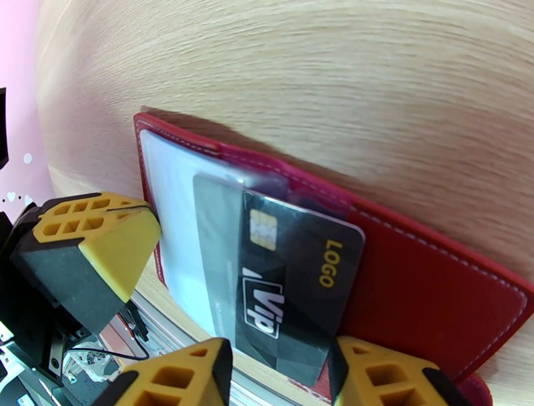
In centimeters, how far is the dark credit card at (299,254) from the fingertips along x, y and z, given camera axes x right, y down, z forward? Positive values mean it lies in that axis's positive direction from the fingertips.
[0.4, -3.7, -1.3]
